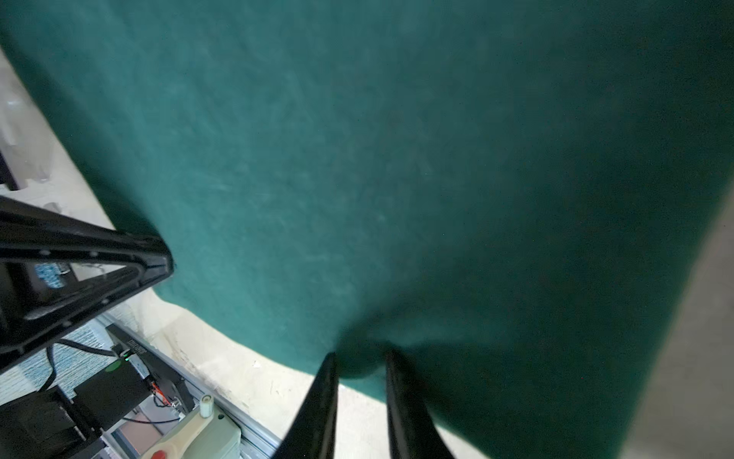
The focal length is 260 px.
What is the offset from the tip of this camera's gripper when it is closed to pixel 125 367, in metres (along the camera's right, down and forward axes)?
(-0.312, 0.123, 0.245)

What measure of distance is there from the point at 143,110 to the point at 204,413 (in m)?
0.270

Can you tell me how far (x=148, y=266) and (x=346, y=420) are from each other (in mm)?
131

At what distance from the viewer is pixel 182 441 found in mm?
226

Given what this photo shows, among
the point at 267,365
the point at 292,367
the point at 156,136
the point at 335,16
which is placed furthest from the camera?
the point at 267,365

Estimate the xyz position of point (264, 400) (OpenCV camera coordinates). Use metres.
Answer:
(-0.071, 0.118, 0.187)

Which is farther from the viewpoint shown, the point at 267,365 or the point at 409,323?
the point at 267,365

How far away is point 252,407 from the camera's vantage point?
205mm

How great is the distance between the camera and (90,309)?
0.128m

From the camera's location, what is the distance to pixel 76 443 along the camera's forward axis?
28.1 cm

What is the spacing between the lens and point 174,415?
34.1 cm

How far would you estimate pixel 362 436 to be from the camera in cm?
13.7

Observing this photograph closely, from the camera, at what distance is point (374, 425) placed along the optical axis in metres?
0.127

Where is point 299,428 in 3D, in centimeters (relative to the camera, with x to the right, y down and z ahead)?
(-1.6, 4.6, 6.3)

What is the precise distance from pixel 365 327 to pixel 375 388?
3.2cm

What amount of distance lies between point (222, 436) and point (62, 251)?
223mm

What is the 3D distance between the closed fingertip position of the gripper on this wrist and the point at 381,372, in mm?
14

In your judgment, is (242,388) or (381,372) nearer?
(381,372)

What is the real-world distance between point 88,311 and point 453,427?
0.579 feet

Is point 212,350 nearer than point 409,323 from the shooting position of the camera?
No

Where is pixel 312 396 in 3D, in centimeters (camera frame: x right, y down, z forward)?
(-1.4, 4.5, 7.2)

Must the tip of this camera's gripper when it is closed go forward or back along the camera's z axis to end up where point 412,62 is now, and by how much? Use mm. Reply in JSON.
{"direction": "back", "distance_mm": 46}

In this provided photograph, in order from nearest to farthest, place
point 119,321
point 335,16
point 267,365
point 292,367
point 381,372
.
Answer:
point 335,16
point 381,372
point 292,367
point 267,365
point 119,321

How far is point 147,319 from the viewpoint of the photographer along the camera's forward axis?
0.854 feet

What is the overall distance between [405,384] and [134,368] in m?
0.433

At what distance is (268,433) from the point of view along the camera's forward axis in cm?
21.1

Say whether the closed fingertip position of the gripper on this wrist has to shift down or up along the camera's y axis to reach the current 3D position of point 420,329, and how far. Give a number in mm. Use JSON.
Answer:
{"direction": "up", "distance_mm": 18}
